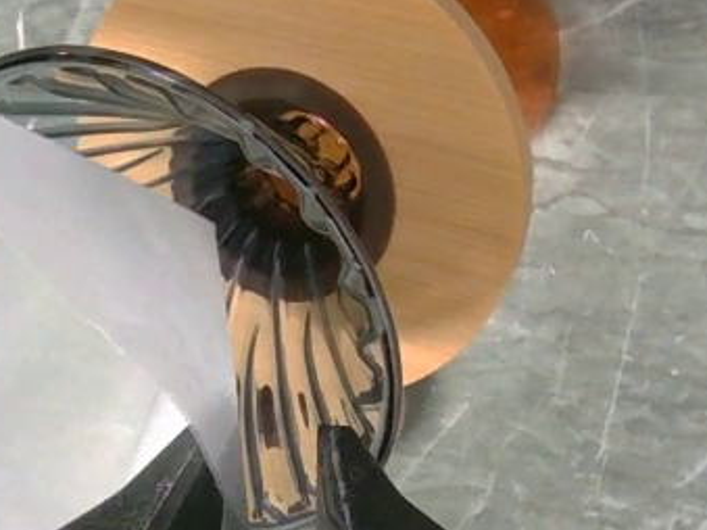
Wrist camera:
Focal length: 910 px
What is the Euclidean distance between the dripper wall located at (x=301, y=330) and the point at (x=547, y=90)?
Options: 31.5 cm | 21.9 cm | 15.2 cm | 45.4 cm
-> 15.2 cm
What is the Euclidean distance between the wooden collar located at (x=436, y=101) and the point at (x=7, y=343)?
Options: 6.5 cm | 10.4 cm
-> 10.4 cm
What is the Euclidean distance between the point at (x=17, y=374) and the point at (x=432, y=508)?
Options: 10.0 cm | 30.9 cm | 14.5 cm | 21.2 cm
-> 30.9 cm
What is the Euclidean distance between the point at (x=455, y=28) and the point at (x=584, y=501)?
Options: 27.2 cm | 12.8 cm | 57.6 cm
-> 27.2 cm
Which is more close to camera, the dripper wall located at (x=301, y=330) or the wooden collar located at (x=436, y=101)?
Options: the wooden collar | the dripper wall
-> the wooden collar
